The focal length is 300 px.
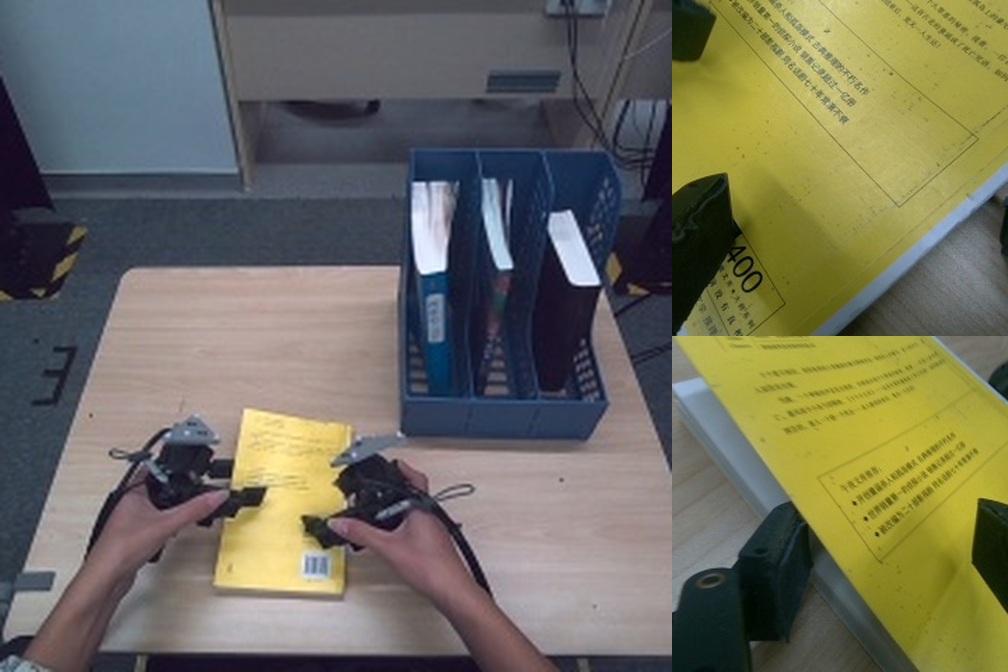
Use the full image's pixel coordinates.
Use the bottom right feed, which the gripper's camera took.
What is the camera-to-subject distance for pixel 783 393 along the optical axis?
0.108 m

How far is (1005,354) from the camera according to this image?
0.217 m

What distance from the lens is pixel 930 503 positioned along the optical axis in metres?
0.106

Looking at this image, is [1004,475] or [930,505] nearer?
[930,505]

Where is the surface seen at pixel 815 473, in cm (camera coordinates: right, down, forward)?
(-0.7, -0.9, 9.6)

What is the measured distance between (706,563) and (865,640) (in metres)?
0.066

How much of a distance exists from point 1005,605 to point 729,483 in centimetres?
11.2

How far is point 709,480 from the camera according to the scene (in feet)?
0.432

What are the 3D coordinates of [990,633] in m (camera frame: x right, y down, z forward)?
(0.046, 0.040, 0.090)

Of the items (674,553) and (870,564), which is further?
(674,553)

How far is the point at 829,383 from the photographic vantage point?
0.125 meters

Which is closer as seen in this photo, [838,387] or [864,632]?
[864,632]

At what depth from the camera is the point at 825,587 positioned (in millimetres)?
103

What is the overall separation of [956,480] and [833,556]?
0.062 meters

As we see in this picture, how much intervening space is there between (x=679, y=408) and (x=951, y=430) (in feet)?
0.398

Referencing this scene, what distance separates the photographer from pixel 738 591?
6.4 centimetres

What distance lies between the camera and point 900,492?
10.4 centimetres
